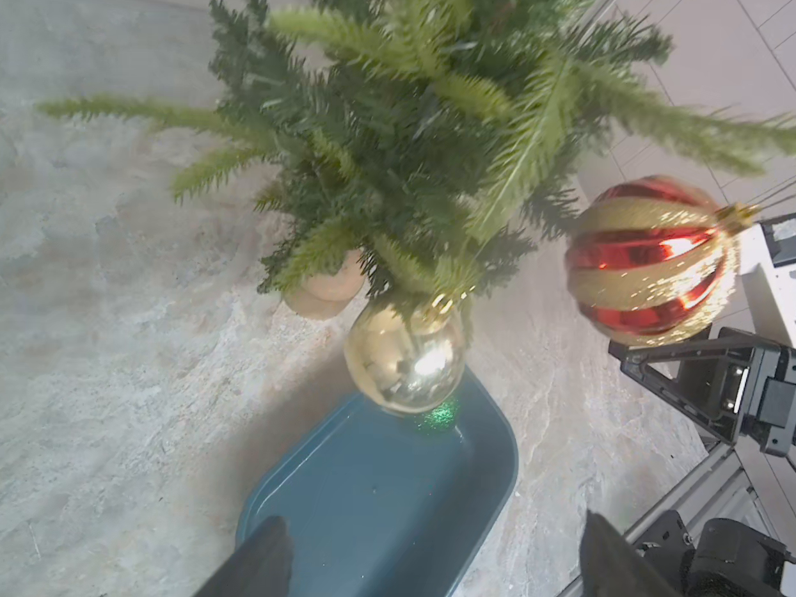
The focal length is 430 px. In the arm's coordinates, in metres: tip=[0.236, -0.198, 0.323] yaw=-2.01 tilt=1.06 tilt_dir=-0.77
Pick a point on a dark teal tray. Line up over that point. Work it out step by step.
Dark teal tray: pixel (388, 498)
Spot straight below the gripper: (234, 534)
Offset right in the picture ~ 0.128 m
Offset up in the picture ~ 0.028 m
Picture right, in the arm's axes = (cos(yaw), sin(yaw)) = (cos(-2.01), sin(-2.01)) = (-0.425, -0.905)
Picture up, in the arm's axes = (-sin(yaw), cos(yaw)) = (0.905, -0.425)
Move = offset right * picture right + offset up * picture up = 0.128 * (-0.425, -0.905) + 0.028 * (0.905, -0.425) = (-0.029, -0.128) m
New position = tip + move = (0.236, -0.198) + (-0.029, -0.128) = (0.207, -0.326) m
Length of the move = sqrt((-0.029)**2 + (-0.128)**2) = 0.131 m
Lined up before moving (within 0.02 m)? 0.131 >= 0.02, so no
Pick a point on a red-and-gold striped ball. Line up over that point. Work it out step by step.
Red-and-gold striped ball: pixel (653, 242)
Spot straight below the gripper: (234, 534)
Offset right in the picture ~ 0.094 m
Offset up in the picture ~ 0.096 m
Picture right, in the arm's axes = (cos(yaw), sin(yaw)) = (cos(-2.01), sin(-2.01)) = (-0.425, -0.905)
Picture up, in the arm's axes = (-sin(yaw), cos(yaw)) = (0.905, -0.425)
Move = offset right * picture right + offset up * picture up = 0.094 * (-0.425, -0.905) + 0.096 * (0.905, -0.425) = (0.047, -0.126) m
New position = tip + move = (0.236, -0.198) + (0.047, -0.126) = (0.283, -0.324) m
Length of the move = sqrt(0.047**2 + (-0.126)**2) = 0.134 m
Lined up before moving (within 0.02 m)? 0.134 >= 0.02, so no
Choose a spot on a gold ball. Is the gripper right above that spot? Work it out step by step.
Gold ball: pixel (401, 354)
Spot straight below the gripper: (234, 534)
Offset right in the picture ~ 0.022 m
Offset up in the picture ~ 0.063 m
Picture right, in the arm's axes = (cos(yaw), sin(yaw)) = (cos(-2.01), sin(-2.01)) = (-0.425, -0.905)
Picture up, in the arm's axes = (-sin(yaw), cos(yaw)) = (0.905, -0.425)
Move = offset right * picture right + offset up * picture up = 0.022 * (-0.425, -0.905) + 0.063 * (0.905, -0.425) = (0.048, -0.047) m
New position = tip + move = (0.236, -0.198) + (0.048, -0.047) = (0.284, -0.245) m
Length of the move = sqrt(0.048**2 + (-0.047)**2) = 0.067 m
Lined up (within 0.02 m)? 0.067 >= 0.02, so no
